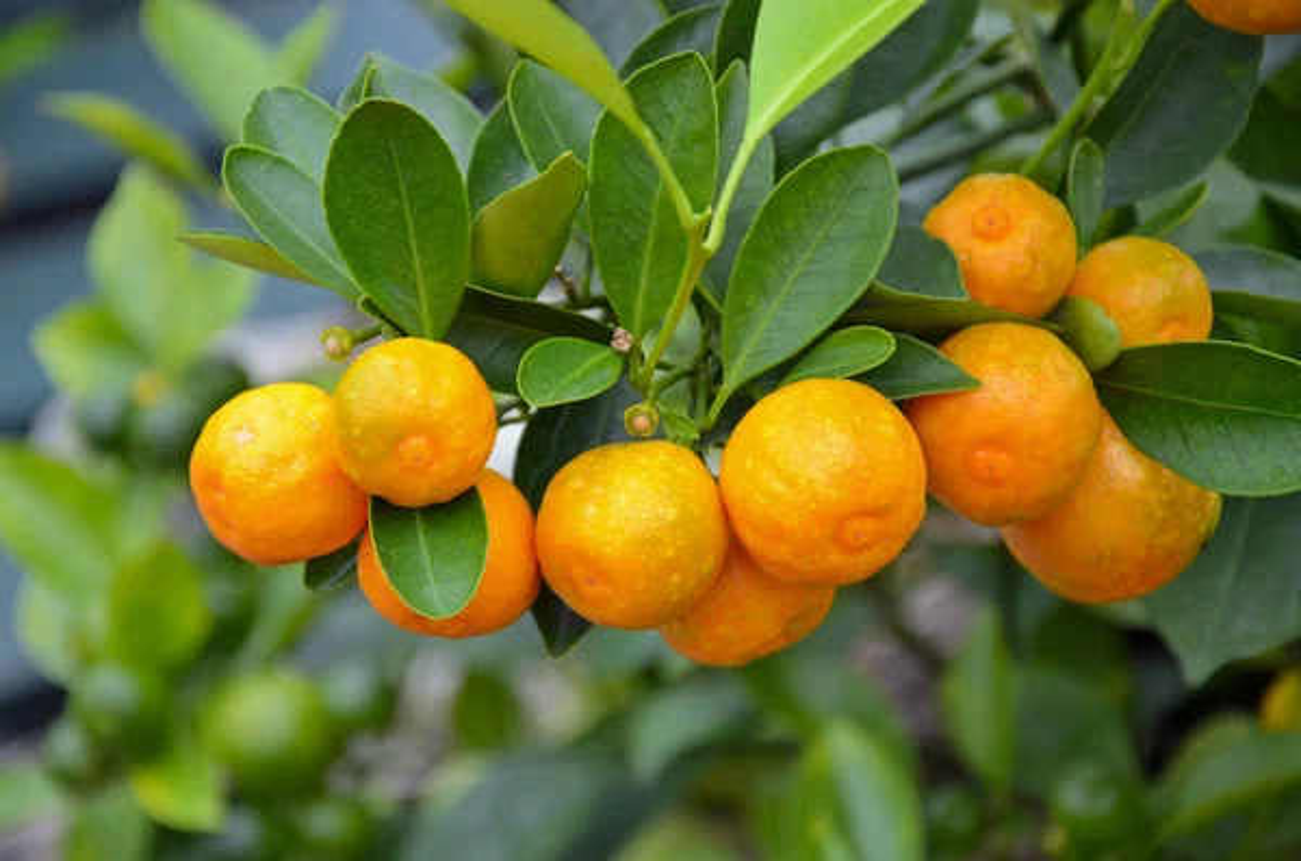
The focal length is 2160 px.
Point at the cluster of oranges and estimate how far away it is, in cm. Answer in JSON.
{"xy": [773, 471], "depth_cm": 36.3}
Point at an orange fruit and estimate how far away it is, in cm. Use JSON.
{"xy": [1117, 528], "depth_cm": 39.6}
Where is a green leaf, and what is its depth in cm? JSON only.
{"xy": [645, 194], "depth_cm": 38.8}
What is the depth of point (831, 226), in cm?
38.1
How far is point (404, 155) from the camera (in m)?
0.37
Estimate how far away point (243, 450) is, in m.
0.37
